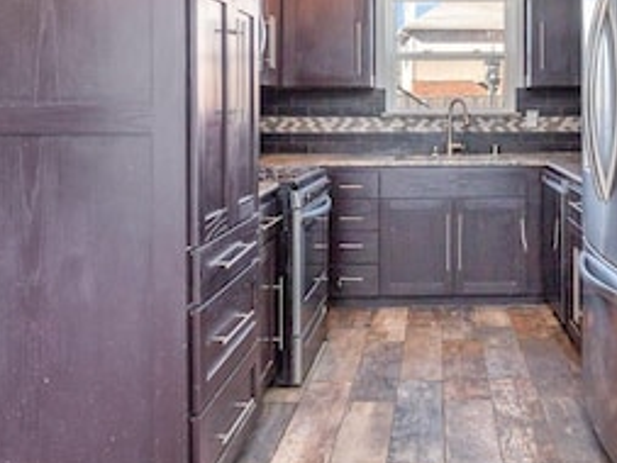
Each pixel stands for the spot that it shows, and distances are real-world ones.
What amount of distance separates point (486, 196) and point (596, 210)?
6.14ft

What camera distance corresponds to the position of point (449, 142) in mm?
4772

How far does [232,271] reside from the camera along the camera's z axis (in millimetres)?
2480

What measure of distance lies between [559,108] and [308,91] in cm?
173

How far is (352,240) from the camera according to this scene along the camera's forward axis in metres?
4.41

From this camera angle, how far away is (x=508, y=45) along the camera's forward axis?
4.72 meters

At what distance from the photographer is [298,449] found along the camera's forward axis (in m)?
2.78

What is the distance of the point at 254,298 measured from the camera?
2.80m

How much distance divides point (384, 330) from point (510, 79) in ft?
6.39

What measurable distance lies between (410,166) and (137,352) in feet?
8.13

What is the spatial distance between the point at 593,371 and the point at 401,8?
3.10 m

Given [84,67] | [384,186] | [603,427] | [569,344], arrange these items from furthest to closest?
[384,186] > [569,344] > [603,427] > [84,67]

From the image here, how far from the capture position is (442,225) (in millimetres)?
4324

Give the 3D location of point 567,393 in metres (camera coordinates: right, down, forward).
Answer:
(1.10, 0.68, 3.06)

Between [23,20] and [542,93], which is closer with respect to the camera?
[23,20]

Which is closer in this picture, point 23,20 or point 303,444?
point 23,20

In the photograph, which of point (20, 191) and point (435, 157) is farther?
point (435, 157)

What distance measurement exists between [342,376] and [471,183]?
1455mm

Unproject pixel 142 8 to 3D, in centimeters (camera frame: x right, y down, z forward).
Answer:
(-43, -60, 199)

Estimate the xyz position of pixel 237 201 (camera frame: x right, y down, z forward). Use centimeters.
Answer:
(-21, -11, 251)

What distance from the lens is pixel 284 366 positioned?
3395mm

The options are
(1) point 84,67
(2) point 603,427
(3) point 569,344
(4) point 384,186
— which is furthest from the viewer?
(4) point 384,186

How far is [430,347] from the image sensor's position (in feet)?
12.4
